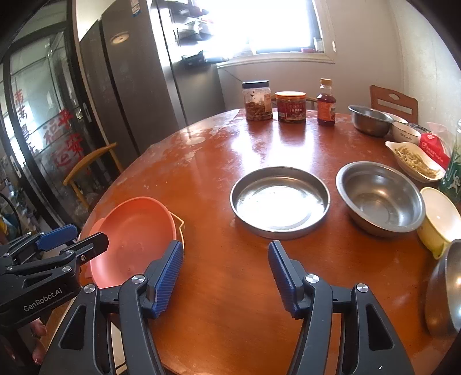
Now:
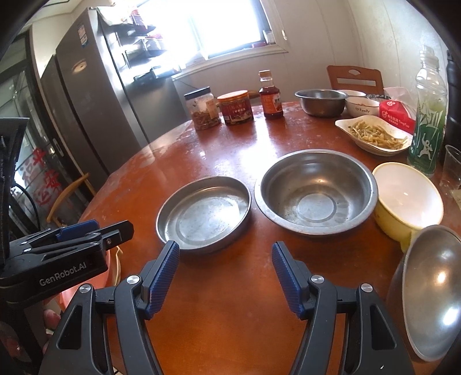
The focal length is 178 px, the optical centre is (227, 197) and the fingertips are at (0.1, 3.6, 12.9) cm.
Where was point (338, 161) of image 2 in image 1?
[396, 178]
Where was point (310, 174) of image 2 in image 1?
[374, 184]
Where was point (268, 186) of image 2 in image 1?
[344, 186]
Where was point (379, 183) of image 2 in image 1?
[423, 203]
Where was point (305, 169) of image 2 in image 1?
[371, 179]
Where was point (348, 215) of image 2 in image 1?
[399, 223]
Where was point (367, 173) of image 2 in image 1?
[418, 193]
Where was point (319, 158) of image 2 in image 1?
[383, 172]
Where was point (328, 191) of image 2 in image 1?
[384, 201]
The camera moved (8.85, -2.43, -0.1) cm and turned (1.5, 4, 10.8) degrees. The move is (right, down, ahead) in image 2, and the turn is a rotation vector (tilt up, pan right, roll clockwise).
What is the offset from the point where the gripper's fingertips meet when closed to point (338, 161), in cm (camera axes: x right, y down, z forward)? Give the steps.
Same point in image 1: (396, 178)
Lens distortion: too large to triangulate
Depth ≈ 20.1 cm
Right of the camera ≈ 14.9 cm
Down from the camera ≈ -4.8 cm
Offset = (right, down, depth) - fingertips = (14.9, -4.8, 20.1) - (0.1, 3.6, 12.9) = (14.8, -8.4, 7.2) cm
Between the fingers? no
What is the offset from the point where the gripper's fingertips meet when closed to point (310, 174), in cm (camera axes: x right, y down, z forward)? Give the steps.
Same point in image 1: (374, 184)
Lens distortion: too large to triangulate
Depth ≈ 23.0 cm
Right of the camera ≈ 11.7 cm
Down from the camera ≈ -3.2 cm
Offset = (right, down, depth) - fingertips = (11.7, -3.2, 23.0) - (0.1, 3.6, 12.9) = (11.6, -6.8, 10.1) cm
Between the fingers? no
